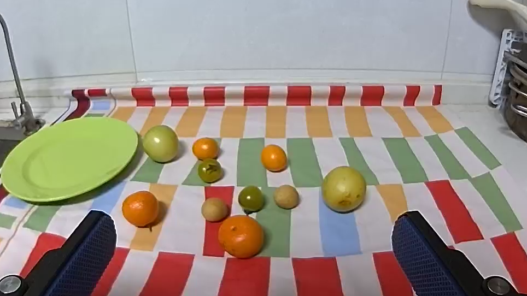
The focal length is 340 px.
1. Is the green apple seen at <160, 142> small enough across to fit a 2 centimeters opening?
no
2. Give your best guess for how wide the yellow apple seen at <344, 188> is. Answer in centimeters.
5 centimeters
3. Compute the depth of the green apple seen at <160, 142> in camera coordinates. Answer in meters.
0.43 meters
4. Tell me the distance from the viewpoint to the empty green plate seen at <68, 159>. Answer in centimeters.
45 centimeters
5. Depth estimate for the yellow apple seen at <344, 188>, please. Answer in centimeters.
34 centimeters
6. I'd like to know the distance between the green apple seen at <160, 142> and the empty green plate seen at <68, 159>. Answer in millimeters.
158 millimeters
